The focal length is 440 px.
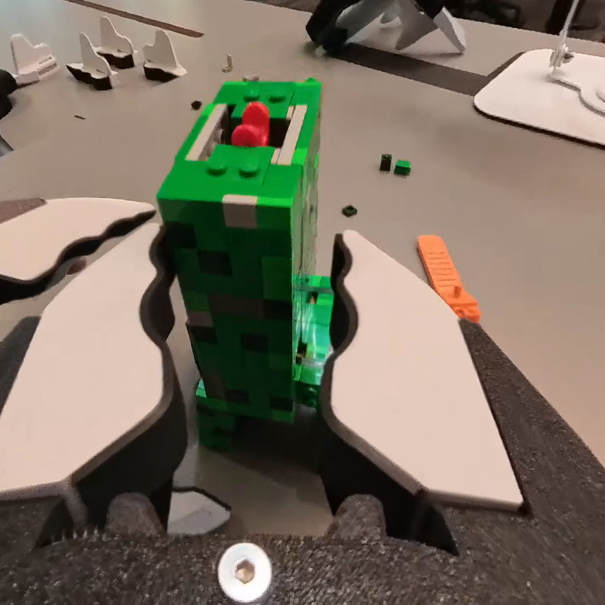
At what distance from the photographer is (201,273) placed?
0.384 ft

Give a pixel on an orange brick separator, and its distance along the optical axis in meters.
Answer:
(448, 277), 0.272 meters

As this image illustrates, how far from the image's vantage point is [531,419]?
78mm

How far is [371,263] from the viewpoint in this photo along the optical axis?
0.110 metres

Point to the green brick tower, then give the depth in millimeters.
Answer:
(235, 285), 119 millimeters

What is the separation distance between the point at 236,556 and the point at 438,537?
28 millimetres

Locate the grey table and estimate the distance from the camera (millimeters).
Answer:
[579, 308], 266 millimeters

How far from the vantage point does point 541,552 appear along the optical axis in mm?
62

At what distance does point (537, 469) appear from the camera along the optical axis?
7.1 centimetres

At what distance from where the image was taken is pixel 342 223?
31.2 cm

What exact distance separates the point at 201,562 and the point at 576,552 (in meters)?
0.046

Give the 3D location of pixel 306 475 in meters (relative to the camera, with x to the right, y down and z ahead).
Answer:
(-0.001, 0.074, 0.204)

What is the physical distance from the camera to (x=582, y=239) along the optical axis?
303mm

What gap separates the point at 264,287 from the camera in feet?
0.388

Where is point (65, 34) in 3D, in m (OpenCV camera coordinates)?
(-0.404, -0.455, 0.669)
